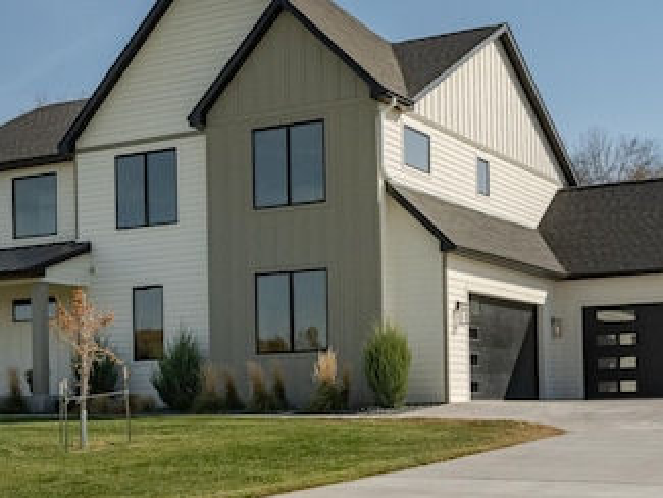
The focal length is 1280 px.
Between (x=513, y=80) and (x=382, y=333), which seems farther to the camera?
(x=513, y=80)

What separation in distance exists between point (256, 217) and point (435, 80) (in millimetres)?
4517

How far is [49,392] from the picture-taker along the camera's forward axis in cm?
2626

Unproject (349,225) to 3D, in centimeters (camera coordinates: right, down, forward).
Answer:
(34, -44, 2395)

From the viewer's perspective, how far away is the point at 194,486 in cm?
1220

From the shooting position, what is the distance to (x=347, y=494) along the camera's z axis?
1141cm

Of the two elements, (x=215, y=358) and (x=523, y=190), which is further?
(x=523, y=190)

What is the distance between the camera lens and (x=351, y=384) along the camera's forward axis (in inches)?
927

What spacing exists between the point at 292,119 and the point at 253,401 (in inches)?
214

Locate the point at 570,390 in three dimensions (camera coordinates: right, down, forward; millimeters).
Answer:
(5241, 3126, 28589)

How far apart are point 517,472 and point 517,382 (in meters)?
14.3

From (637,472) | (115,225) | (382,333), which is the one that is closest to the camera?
(637,472)

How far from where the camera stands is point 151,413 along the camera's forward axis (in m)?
24.7

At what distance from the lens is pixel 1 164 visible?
28.8 metres

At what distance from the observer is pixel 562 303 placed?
94.6 feet

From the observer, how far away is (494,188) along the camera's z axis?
28918 mm

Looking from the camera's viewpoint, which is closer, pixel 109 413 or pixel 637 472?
pixel 637 472

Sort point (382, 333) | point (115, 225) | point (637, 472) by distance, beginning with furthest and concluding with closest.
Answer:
point (115, 225)
point (382, 333)
point (637, 472)

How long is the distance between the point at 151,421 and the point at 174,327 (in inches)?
204

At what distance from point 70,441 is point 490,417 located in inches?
258

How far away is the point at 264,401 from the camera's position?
77.5 feet

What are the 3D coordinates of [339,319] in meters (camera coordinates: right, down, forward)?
(0.15, 1.31, 23.94)

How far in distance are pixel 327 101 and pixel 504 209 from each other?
667 cm
